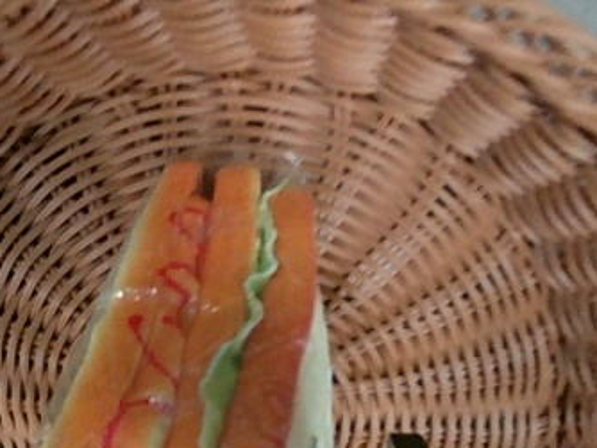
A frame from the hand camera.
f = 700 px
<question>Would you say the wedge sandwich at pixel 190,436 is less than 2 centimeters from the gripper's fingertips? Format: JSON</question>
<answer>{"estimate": false}</answer>
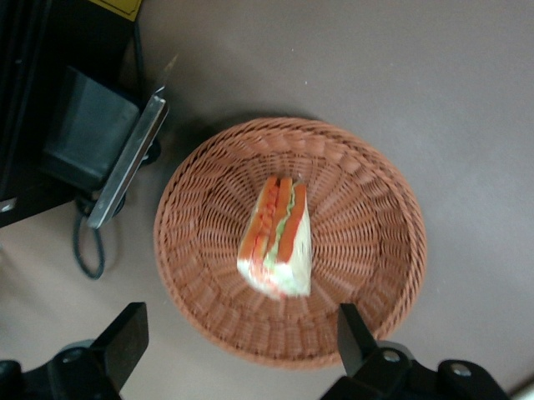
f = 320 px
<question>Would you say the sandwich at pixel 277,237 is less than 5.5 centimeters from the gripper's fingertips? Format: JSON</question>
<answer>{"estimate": false}</answer>
